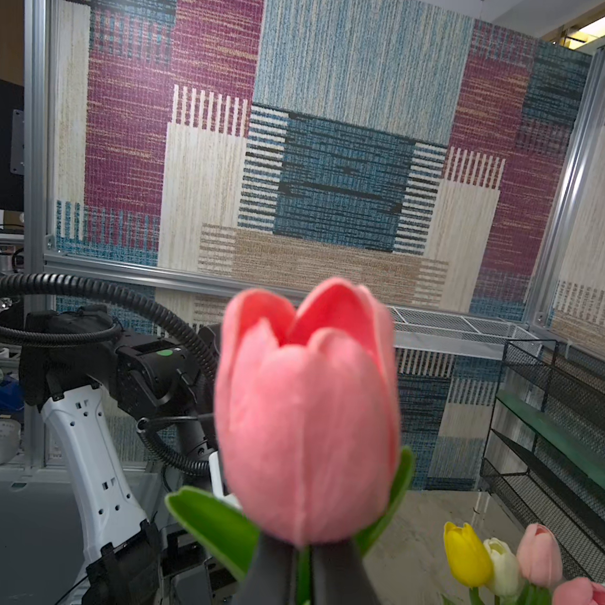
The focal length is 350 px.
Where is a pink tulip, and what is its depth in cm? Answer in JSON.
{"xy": [539, 558], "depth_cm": 7.2}
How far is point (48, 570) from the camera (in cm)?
6.6
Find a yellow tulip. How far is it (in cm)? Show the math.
Location: (469, 562)
Edge pixels: (448, 560), (484, 546)
Span in pixels = √((484 − 448)² + (560 − 546)²) = 39 px
Physical span ≈ 3.3 cm
Depth = focal length × physical span ÷ span in pixels = 350 × 3.3 ÷ 39 = 29.6 cm
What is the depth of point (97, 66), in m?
0.59
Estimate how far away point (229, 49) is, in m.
0.62
